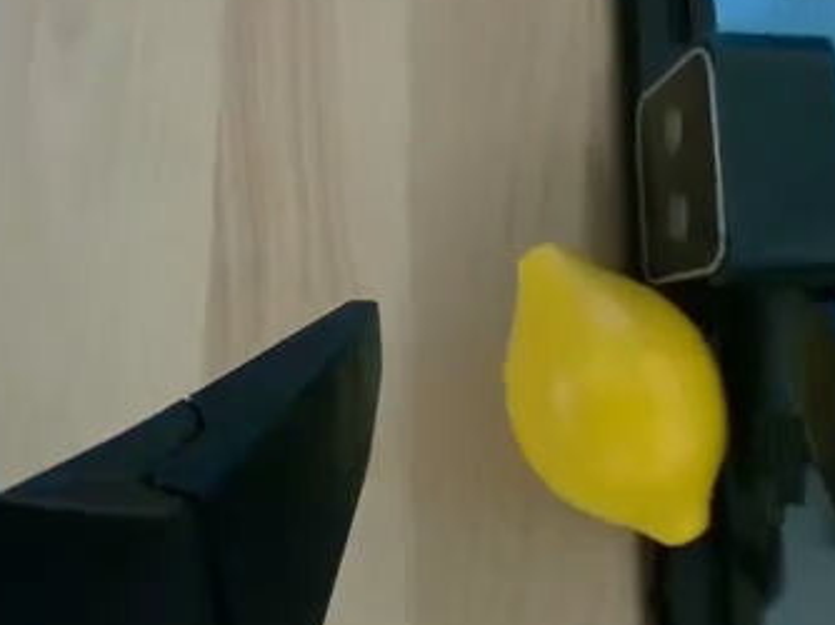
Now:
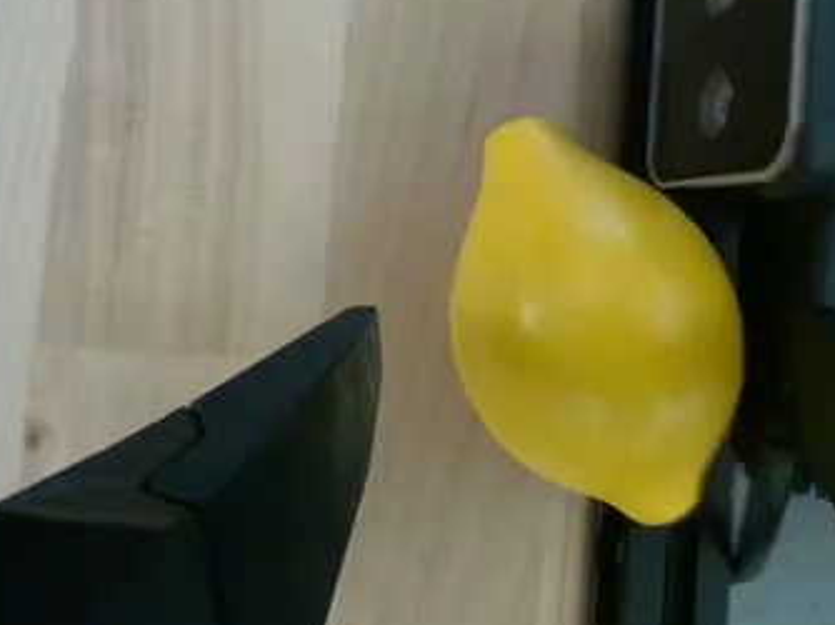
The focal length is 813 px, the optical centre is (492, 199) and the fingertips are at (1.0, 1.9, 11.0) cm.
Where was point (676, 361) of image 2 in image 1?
[674, 416]
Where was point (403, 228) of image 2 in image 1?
[465, 334]
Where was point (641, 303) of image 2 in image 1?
[643, 375]
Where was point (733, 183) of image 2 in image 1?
[693, 277]
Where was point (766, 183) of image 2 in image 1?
[710, 276]
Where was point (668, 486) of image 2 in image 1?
[684, 514]
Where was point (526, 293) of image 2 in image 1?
[557, 375]
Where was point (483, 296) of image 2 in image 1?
[527, 379]
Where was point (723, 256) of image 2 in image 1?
[706, 332]
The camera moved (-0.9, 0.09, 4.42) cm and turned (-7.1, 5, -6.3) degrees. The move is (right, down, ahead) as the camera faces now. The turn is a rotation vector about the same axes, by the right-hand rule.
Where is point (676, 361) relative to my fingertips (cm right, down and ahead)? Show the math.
Same point in image 1: (674, 416)
Lens distortion: small
Without the rotation = (674, 416) rotated by (7.1, -5, 6.3) degrees = (579, 323)
Shift in x = 579 - 676 = -97 px
Pixels from centre = 579 - 492 = 87 px
Depth = (focal length · move right - pixels from centre · move ahead) / shift = (813 · (-0.9) - 87 · 4.42) / (-97) = (-731.7 - 384.54) / (-97) = -1116.24 / (-97) = 11.5 cm
Right of the camera = (x - centre x) · depth / focal length = (676 - 492) · 11.5 / 813 = 2.6 cm
Down from the camera = (y - centre y) · depth / focal length = (361 - 199) · 11.5 / 813 = 2.3 cm
Offset = (right, down, depth) - fingertips = (2.6, 2.3, 11.5) - (1.0, 1.9, 11.0) = (1.6, 0.4, 0.5) cm
Between the fingers? yes
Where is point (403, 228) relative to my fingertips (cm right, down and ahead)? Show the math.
Same point in image 1: (465, 334)
Lens distortion: small
Without the rotation = (465, 334) rotated by (7.1, -5, 6.3) degrees = (385, 225)
Shift in x = 385 - 403 = -18 px
Pixels from centre = 385 - 492 = -107 px
Depth = (focal length · move right - pixels from centre · move ahead) / shift = (813 · (-0.9) - (-107) · 4.42) / (-18) = (-731.7 - (-472.94)) / (-18) = -258.76 / (-18) = 14.4 cm
Right of the camera = (x - centre x) · depth / focal length = (403 - 492) · 14.4 / 813 = -1.6 cm
Down from the camera = (y - centre y) · depth / focal length = (228 - 199) · 14.4 / 813 = 0.5 cm
Offset = (right, down, depth) - fingertips = (-1.6, 0.5, 14.4) - (1.0, 1.9, 11.0) = (-2.6, -1.4, 3.4) cm
Between the fingers? no
